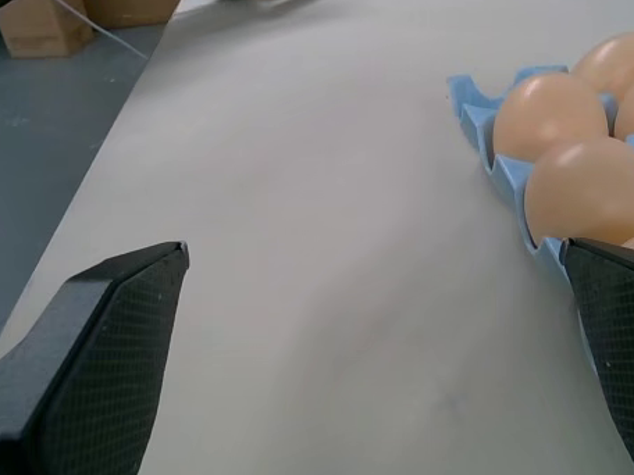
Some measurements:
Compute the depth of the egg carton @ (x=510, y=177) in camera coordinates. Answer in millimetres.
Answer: 182 millimeters
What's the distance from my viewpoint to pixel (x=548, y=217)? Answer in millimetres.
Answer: 159 millimeters
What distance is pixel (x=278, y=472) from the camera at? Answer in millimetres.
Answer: 143 millimeters
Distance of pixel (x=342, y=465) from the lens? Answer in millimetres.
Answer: 143 millimeters
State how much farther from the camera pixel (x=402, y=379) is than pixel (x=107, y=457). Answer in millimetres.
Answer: 93 millimeters
